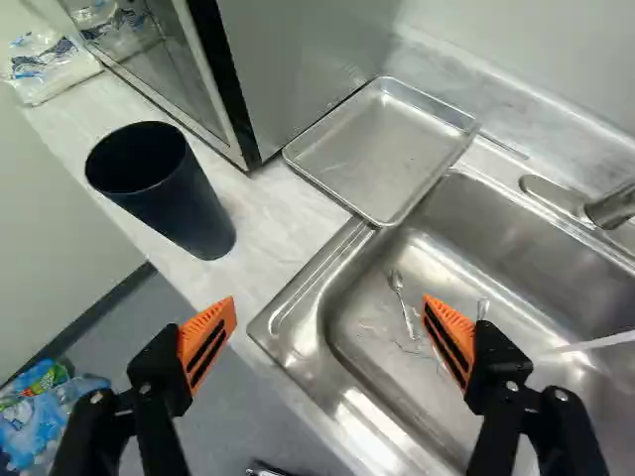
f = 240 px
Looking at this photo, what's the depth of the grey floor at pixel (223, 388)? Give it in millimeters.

988

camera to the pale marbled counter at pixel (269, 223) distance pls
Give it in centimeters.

37.4

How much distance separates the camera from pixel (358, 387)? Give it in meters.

0.283

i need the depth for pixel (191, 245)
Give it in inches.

11.6

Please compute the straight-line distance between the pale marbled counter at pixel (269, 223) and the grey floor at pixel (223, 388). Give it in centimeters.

94.2

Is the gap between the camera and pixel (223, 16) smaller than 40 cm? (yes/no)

Yes

